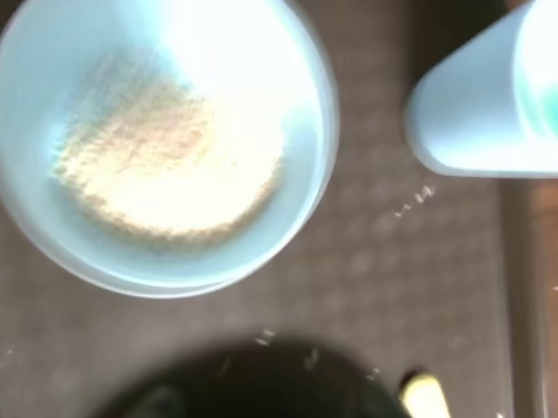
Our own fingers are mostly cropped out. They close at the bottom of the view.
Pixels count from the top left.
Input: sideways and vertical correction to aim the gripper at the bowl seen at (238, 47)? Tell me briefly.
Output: 0.9 cm to the left and 6.6 cm up, roughly.
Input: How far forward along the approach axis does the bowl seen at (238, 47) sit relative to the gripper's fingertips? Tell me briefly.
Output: 13.5 cm.
